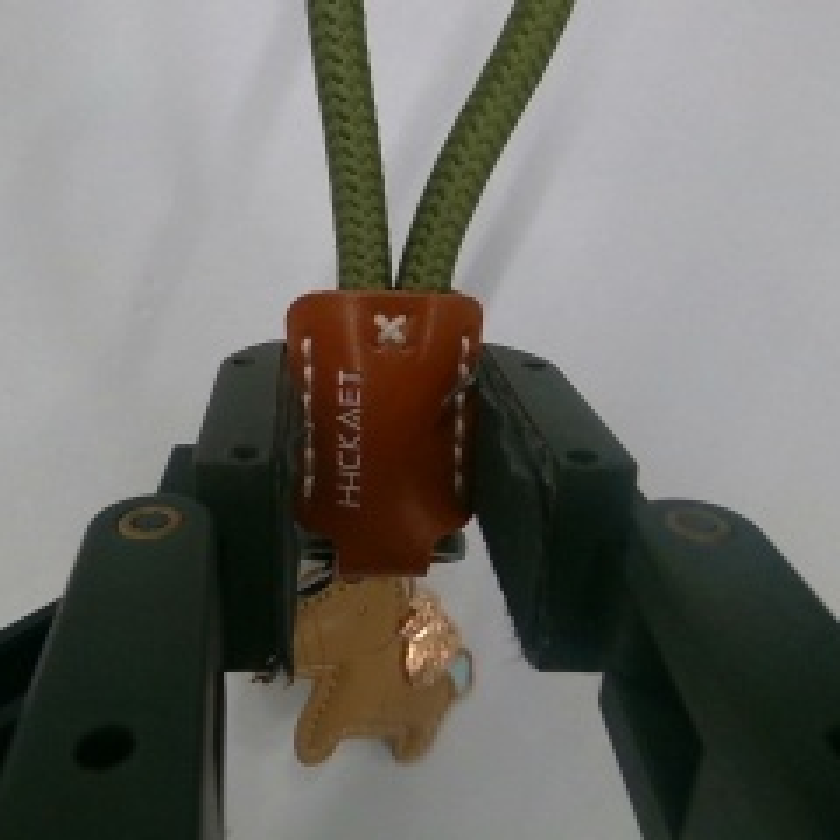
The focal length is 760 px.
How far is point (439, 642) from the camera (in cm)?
16.1
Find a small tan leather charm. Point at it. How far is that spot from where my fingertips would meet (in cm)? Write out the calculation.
Where the fingertips would meet: at (369, 387), depth ≈ 10.8 cm
Small tan leather charm: at (376, 684), depth ≈ 15.8 cm
Ahead = object depth - fingertip depth = 15.8 - 10.8 = 5.0 cm
Right of the fingertips ≈ 0.4 cm
Down from the fingertips ≈ 5.9 cm
Distance = √(ahead² + right² + down²) = √(5.0² + 0.4² + 5.9²) = 7.7 cm
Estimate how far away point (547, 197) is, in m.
0.169
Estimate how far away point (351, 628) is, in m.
0.153
